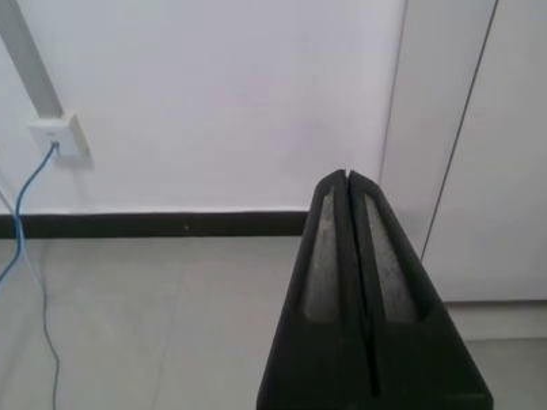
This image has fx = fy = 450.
Find the depth of the surface at (205,325).
=> 69.5 cm.
The surface at (122,299) is how far from the camera?
=> 72.8 cm.
Say which is more distant from the camera: the surface at (511,132) or the surface at (82,205).
=> The surface at (82,205).
How far away does the surface at (527,348) sit from the point where this was shot?
=> 65.1 cm.
